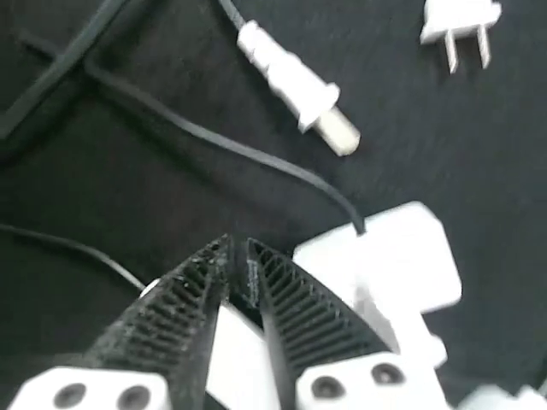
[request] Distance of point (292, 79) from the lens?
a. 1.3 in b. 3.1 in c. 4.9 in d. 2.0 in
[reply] c
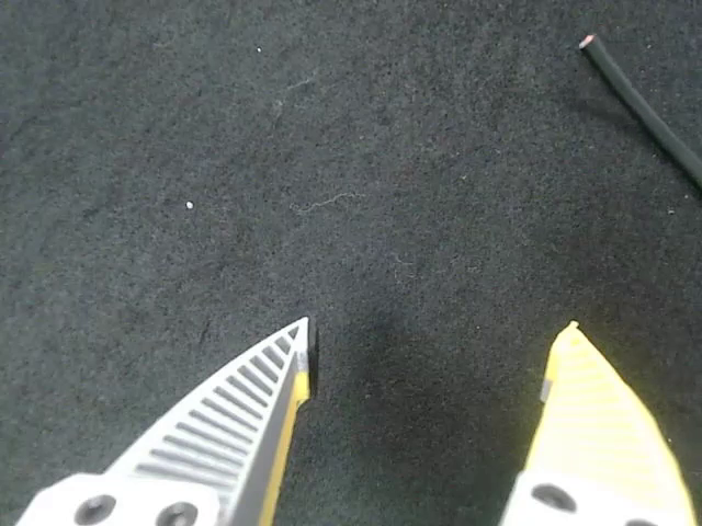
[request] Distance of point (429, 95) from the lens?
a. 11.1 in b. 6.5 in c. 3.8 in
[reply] b
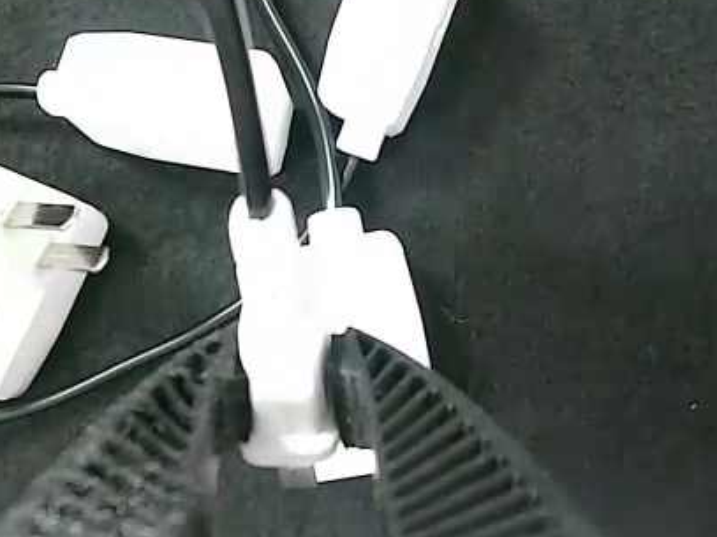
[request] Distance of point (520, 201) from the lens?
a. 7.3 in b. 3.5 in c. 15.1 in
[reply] a
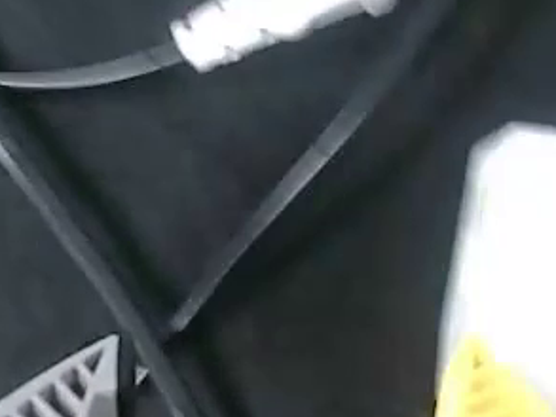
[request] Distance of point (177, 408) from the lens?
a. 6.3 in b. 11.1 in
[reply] a
